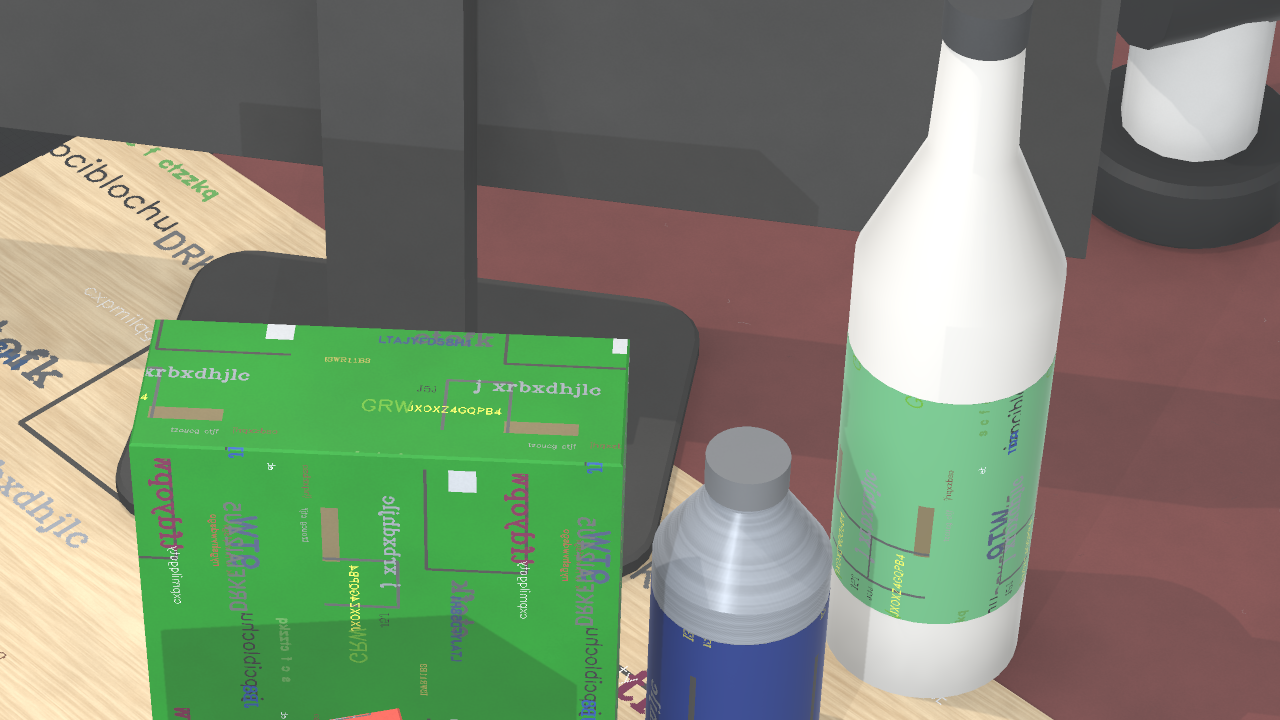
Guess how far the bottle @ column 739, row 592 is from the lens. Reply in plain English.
Looking through the camera, the bottle @ column 739, row 592 is about 1.27 m away.
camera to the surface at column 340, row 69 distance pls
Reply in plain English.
The camera is separated from the surface at column 340, row 69 by 1.36 m.
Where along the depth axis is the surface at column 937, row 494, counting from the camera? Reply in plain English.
In camera coordinates, the surface at column 937, row 494 has a depth of 1.32 m.
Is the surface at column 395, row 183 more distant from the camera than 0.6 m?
Yes
